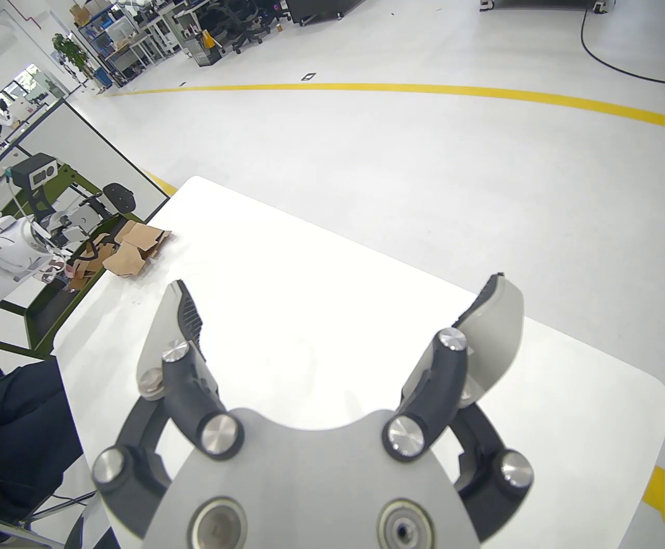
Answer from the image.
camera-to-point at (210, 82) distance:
2.955m
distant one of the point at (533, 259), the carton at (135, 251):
the point at (533, 259)
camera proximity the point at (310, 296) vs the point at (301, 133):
the point at (310, 296)
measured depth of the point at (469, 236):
1.012m
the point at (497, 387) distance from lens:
0.263m
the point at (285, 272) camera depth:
0.443m
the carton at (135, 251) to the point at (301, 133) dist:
1.530m
